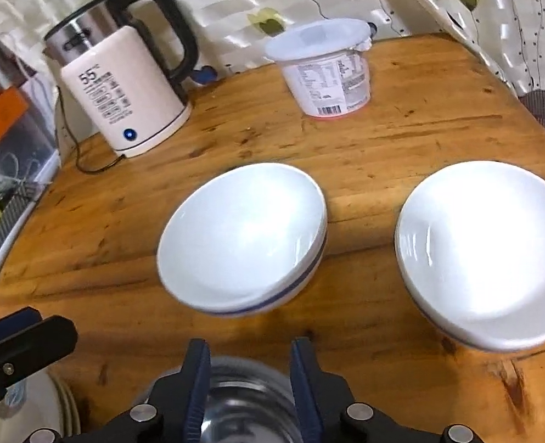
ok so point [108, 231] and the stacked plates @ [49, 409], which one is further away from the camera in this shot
Point [108, 231]
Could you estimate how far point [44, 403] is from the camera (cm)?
~19.4 cm
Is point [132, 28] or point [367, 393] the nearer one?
Point [367, 393]
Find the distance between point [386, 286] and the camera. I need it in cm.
~21.1 cm
